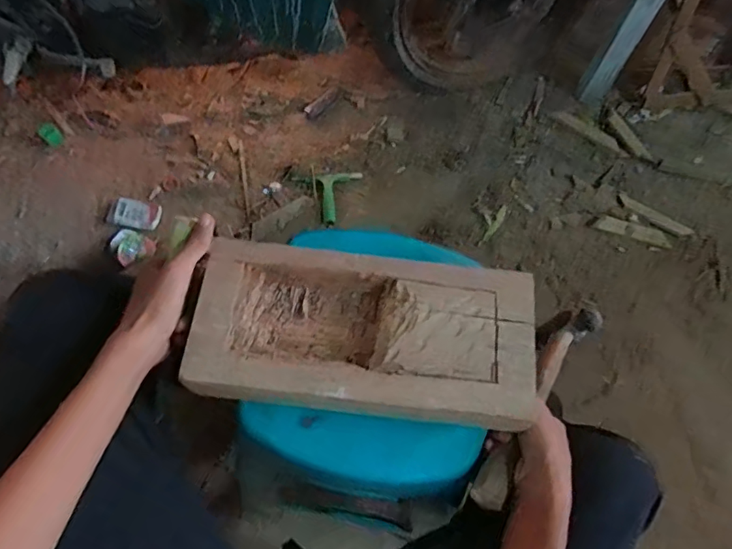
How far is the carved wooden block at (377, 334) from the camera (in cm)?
45.0
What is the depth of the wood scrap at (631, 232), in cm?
111.3
